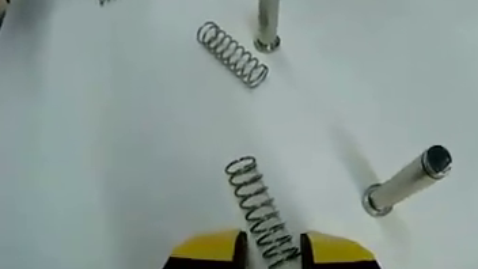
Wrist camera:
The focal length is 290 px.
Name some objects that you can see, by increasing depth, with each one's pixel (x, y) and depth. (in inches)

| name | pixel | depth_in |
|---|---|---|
| silver metal cylinder | [435, 163] | 3.3 |
| metal spring | [238, 60] | 6.9 |

